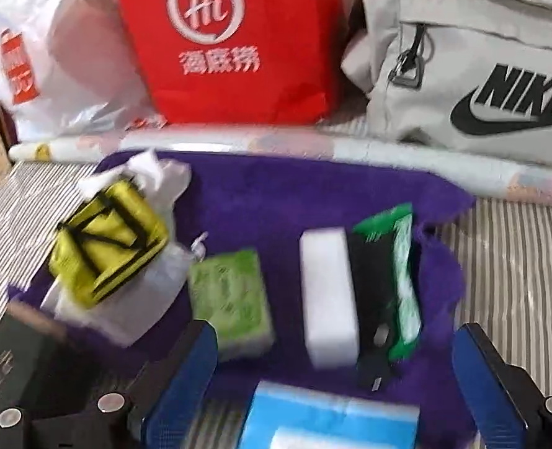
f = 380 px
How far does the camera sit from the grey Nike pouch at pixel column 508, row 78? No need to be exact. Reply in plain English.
Around 27 cm.
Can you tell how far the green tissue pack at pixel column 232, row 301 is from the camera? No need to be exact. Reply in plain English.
Close to 26 cm.
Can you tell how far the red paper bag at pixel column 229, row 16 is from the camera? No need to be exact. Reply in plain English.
34 cm, roughly.
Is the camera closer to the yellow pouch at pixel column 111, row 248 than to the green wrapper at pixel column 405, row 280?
No
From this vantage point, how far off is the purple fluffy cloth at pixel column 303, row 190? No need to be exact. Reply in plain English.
The purple fluffy cloth at pixel column 303, row 190 sits about 34 cm away.
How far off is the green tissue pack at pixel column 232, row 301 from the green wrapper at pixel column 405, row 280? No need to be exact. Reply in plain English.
Just about 12 cm.
